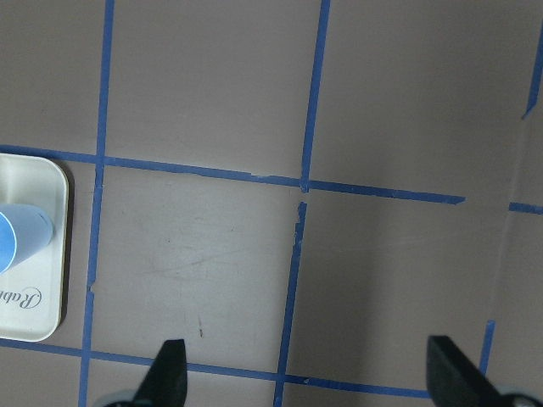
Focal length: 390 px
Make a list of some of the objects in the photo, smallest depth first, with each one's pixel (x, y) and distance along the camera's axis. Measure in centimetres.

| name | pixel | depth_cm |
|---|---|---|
| light blue cup | [25, 230] | 40.7 |
| white tray | [30, 291] | 47.8 |

